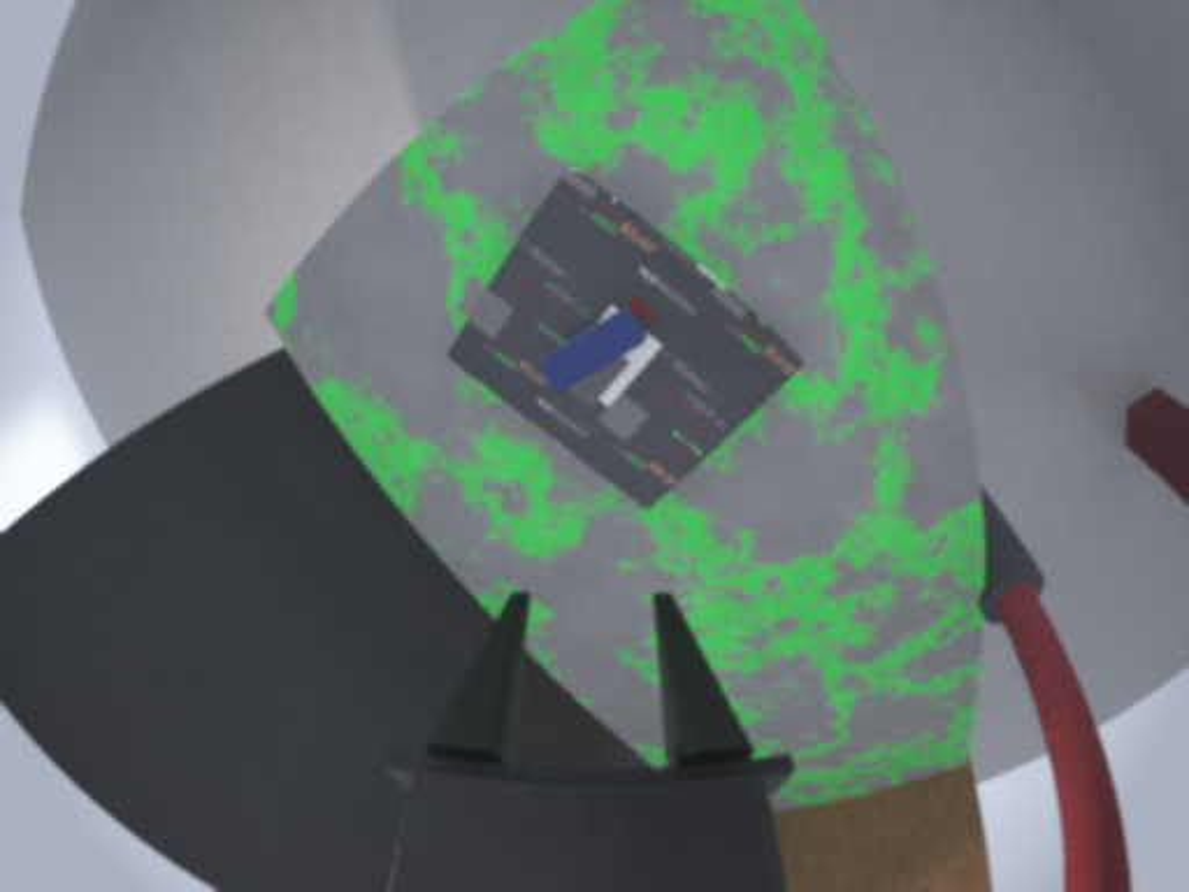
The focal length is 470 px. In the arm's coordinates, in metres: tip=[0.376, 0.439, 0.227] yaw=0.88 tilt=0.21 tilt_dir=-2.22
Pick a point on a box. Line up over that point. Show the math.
Box: pixel (644, 391)
Spot straight below the gripper: (657, 372)
Gap right in the picture: about -0.009 m
Gap up in the picture: about -0.016 m
Picture right, in the arm's axes = (cos(yaw), sin(yaw)) = (cos(0.88), sin(0.88)) = (0.637, 0.771)
Picture up, in the arm's axes = (-sin(yaw), cos(yaw)) = (-0.771, 0.637)
Move = gap right * picture right + gap up * picture up = -0.009 * (0.637, 0.771) + (-0.016) * (-0.771, 0.637) = (0.007, -0.017) m
New position = tip + move = (0.376, 0.439) + (0.007, -0.017) = (0.383, 0.422) m
Distance to move = sqrt(0.007^2 + (-0.017)^2) = 0.018 m
Lined up before moving (within 0.02 m)? 0.018 < 0.02, so yes
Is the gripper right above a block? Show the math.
Block: pixel (593, 349)
Spot straight below the gripper: (657, 372)
Gap right in the picture: about -0.043 m
Gap up in the picture: about 0.020 m
Picture right, in the arm's axes = (cos(yaw), sin(yaw)) = (cos(0.88), sin(0.88)) = (0.637, 0.771)
Picture up, in the arm's axes = (-sin(yaw), cos(yaw)) = (-0.771, 0.637)
Move = gap right * picture right + gap up * picture up = -0.043 * (0.637, 0.771) + 0.020 * (-0.771, 0.637) = (-0.043, -0.020) m
New position = tip + move = (0.376, 0.439) + (-0.043, -0.020) = (0.333, 0.419) m
Distance to move = sqrt((-0.043)^2 + (-0.020)^2) = 0.047 m
Lined up (within 0.02 m)? 0.047 >= 0.02, so no
